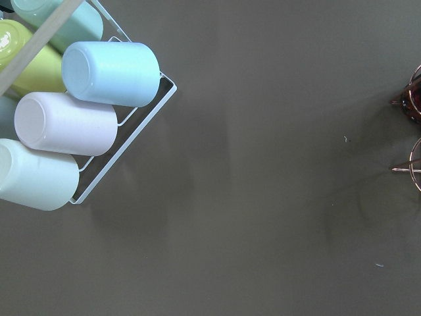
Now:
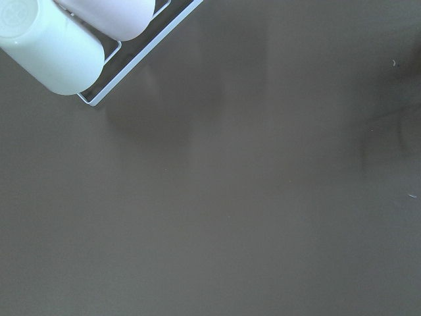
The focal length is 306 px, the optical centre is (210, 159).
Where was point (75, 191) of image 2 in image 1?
[68, 284]
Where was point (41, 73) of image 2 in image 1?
[22, 203]
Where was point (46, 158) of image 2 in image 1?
[41, 255]
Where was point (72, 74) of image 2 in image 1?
[49, 197]
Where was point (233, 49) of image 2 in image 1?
[198, 141]
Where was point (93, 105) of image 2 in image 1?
[79, 203]
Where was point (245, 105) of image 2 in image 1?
[214, 190]
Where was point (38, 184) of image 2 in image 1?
[36, 280]
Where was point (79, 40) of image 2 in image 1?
[52, 170]
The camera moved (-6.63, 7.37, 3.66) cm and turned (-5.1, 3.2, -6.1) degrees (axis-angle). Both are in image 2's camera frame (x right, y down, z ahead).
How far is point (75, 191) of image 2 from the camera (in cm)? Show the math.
Match in image 1: (68, 284)
Lens distortion: small
Without the rotation = (68, 284) rotated by (5.1, -3.2, 6.1) degrees = (40, 240)
Shift in y = 240 - 191 = 49 px
Pixels from centre = 240 - 159 = 81 px
Depth = (focal length * move down - pixels from centre * move ahead) / shift = (306 * 7.37 - 81 * 3.66) / 49 = (2255.22 - 296.46) / 49 = 1958.76 / 49 = 40.0 cm
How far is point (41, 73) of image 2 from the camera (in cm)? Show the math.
Match in image 1: (22, 203)
Lens distortion: small
Without the rotation = (22, 203) rotated by (5.1, -3.2, 6.1) degrees = (-3, 155)
Shift in y = 155 - 73 = 82 px
Pixels from centre = 155 - 159 = -4 px
Depth = (focal length * move down - pixels from centre * move ahead) / shift = (306 * 7.37 - (-4) * 3.66) / 82 = (2255.22 - (-14.64)) / 82 = 2269.86 / 82 = 27.7 cm
